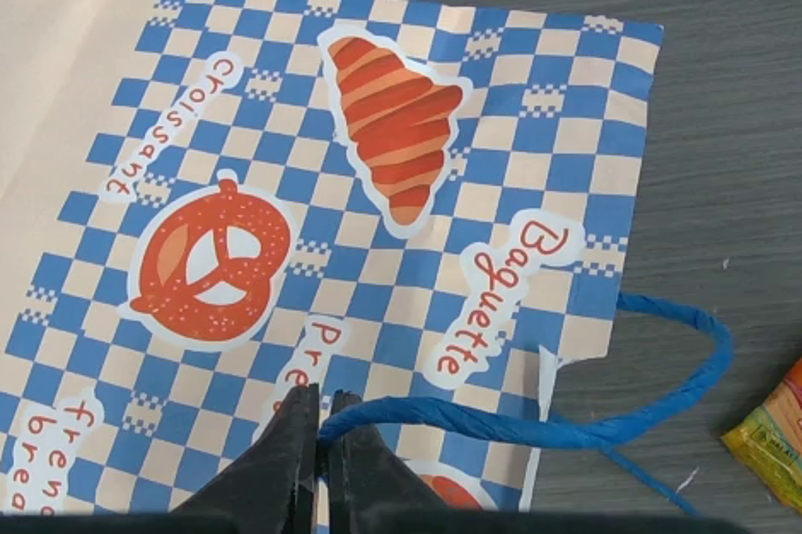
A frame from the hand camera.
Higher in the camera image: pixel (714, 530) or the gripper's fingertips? The gripper's fingertips.
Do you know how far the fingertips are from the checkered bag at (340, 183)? Around 5.3 in.
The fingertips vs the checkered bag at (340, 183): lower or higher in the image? Lower.
